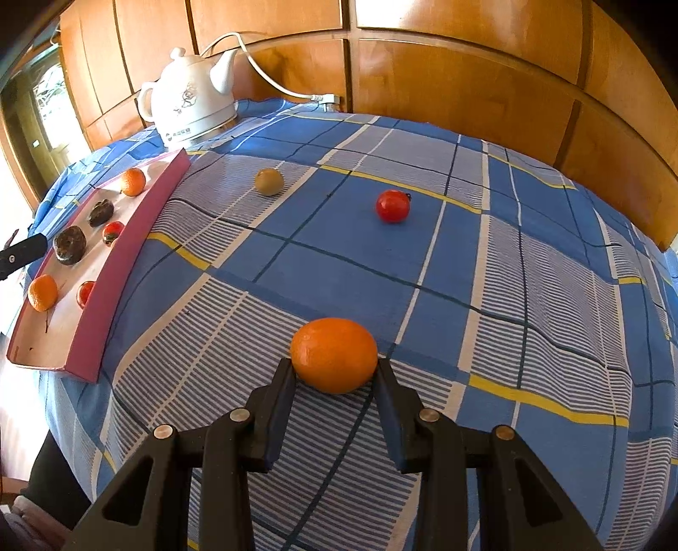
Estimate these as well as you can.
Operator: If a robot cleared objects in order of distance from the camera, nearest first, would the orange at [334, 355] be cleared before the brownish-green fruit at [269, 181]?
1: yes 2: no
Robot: 1: yes
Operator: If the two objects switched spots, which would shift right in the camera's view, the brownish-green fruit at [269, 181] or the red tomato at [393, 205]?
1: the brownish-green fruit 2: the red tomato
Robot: 1: the brownish-green fruit
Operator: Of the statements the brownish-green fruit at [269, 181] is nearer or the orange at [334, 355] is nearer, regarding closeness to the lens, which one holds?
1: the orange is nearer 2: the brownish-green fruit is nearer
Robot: 1: the orange is nearer
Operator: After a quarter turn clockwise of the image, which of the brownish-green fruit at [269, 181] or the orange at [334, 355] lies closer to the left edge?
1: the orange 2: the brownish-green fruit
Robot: 1: the orange
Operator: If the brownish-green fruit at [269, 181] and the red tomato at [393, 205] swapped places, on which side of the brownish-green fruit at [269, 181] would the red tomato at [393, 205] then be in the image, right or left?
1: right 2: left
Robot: 2: left
